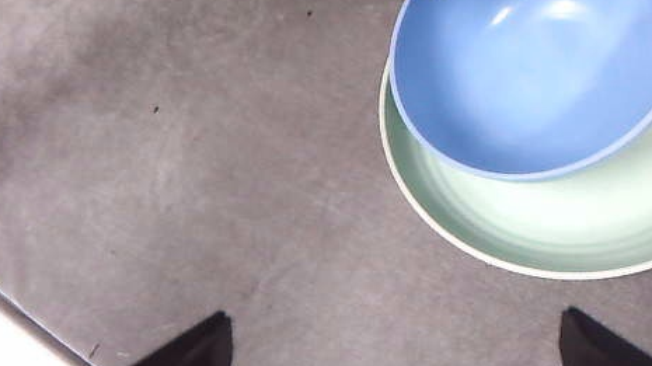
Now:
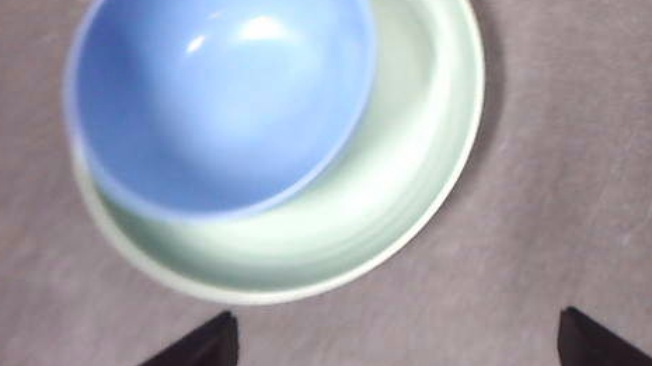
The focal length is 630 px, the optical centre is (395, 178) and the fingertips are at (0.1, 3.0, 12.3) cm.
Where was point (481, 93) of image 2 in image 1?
out of view
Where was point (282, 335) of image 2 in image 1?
[518, 313]
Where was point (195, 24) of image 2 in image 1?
out of view
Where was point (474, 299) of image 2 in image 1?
out of view
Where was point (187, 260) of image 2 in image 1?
[439, 205]
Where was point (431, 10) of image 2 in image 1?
out of view
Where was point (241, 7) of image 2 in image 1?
out of view
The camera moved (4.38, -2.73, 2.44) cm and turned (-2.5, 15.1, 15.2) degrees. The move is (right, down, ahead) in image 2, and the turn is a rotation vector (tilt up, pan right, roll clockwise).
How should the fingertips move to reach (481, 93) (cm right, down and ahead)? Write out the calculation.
In image 1: out of view, so can't triangulate
Estimated depth ≈ 28.7 cm
Right of the camera = (x - centre x) · depth / focal length = (481 - 395) · 28.7 / 630 = 3.9 cm
Down from the camera = (y - centre y) · depth / focal length = (93 - 178) · 28.7 / 630 = -3.9 cm
Offset = (right, down, depth) - fingertips = (3.9, -3.9, 28.7) - (0.1, 3.0, 12.3) = (3.8, -6.9, 16.4) cm
Between the fingers? no
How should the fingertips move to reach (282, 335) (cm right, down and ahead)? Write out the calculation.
In image 1: (518, 313)
Lens distortion: small
With the camera's turn undone = (518, 313) rotated by (2.5, -15.1, -15.2) degrees = (378, 268)
Parallax in x = 378 - 282 = 96 px
Pixels from centre = 378 - 395 = -17 px
Depth = (focal length · move right - pixels from centre · move ahead) / parallax = (630 · 4.38 - (-17) · 2.44) / 96 = (2759.4 - (-41.48)) / 96 = 2800.88 / 96 = 29.2 cm
Right of the camera = (x - centre x) · depth / focal length = (282 - 395) · 29.2 / 630 = -5.2 cm
Down from the camera = (y - centre y) · depth / focal length = (335 - 178) · 29.2 / 630 = 7.3 cm
Offset = (right, down, depth) - fingertips = (-5.2, 7.3, 29.2) - (0.1, 3.0, 12.3) = (-5.3, 4.3, 16.9) cm
Between the fingers? no
